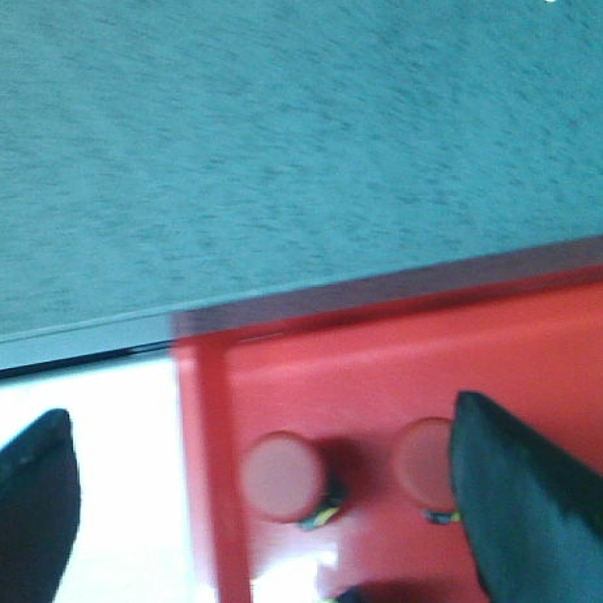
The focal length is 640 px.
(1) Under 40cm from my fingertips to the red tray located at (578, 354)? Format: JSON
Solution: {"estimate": true}
